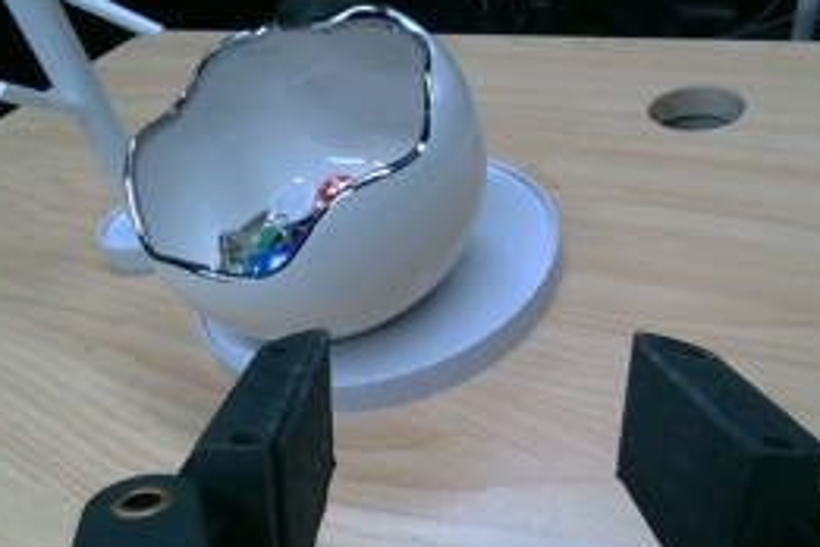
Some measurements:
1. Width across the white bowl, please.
132 millimetres or so.
